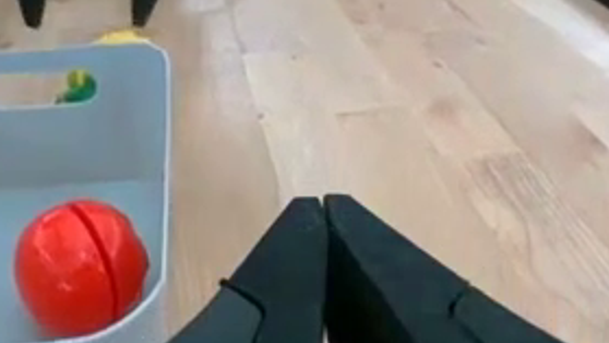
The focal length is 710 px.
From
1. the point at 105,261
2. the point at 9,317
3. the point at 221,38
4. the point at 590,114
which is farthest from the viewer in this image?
the point at 221,38

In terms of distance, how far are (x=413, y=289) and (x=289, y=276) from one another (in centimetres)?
1.3

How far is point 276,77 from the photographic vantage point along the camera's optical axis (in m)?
0.48

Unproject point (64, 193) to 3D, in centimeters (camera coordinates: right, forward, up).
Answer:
(-12.8, 36.8, -1.1)

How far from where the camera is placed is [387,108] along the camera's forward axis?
44.8 centimetres

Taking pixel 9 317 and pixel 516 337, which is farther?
pixel 9 317

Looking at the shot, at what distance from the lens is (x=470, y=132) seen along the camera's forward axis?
42.2 centimetres

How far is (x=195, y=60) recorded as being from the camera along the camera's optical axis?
508 millimetres

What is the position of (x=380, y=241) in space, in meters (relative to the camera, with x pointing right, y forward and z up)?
(0.009, 0.089, -0.008)

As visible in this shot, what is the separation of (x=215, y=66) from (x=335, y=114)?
0.11 m

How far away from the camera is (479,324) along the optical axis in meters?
0.07

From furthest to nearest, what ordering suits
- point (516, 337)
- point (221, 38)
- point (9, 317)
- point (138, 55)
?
1. point (221, 38)
2. point (138, 55)
3. point (9, 317)
4. point (516, 337)

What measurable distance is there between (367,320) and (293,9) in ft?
1.73

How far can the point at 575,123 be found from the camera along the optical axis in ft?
1.42

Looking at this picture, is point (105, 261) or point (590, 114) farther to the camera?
point (590, 114)

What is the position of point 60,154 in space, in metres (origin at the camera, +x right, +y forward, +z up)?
(-0.129, 0.364, 0.009)

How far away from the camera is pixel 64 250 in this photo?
266 millimetres

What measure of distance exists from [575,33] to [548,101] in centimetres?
11.4

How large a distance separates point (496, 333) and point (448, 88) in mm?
413

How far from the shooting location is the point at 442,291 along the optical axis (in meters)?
0.07

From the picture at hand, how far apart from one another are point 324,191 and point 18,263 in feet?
0.53

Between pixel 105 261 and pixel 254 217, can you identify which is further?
pixel 254 217

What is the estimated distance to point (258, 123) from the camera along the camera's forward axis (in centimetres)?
43.3
